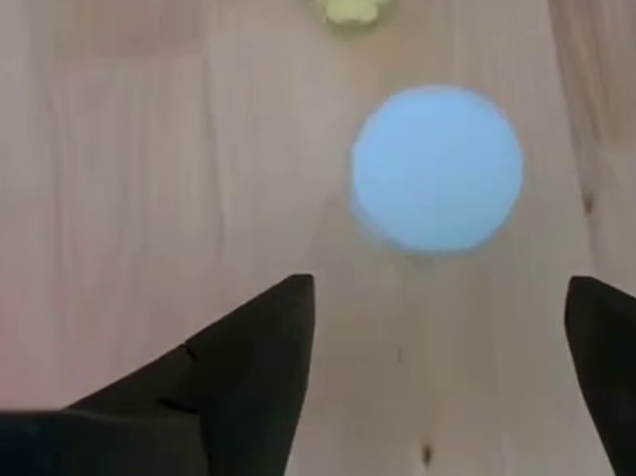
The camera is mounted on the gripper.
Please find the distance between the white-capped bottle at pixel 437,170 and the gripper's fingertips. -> 1.4 in.
